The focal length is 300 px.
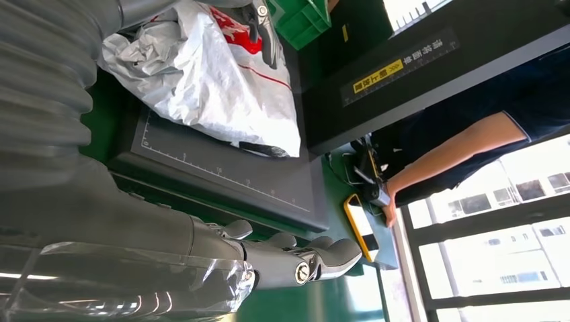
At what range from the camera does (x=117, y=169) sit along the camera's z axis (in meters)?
0.34

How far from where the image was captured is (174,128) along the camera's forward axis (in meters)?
0.40

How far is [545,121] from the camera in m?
0.93

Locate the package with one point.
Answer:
[208, 74]
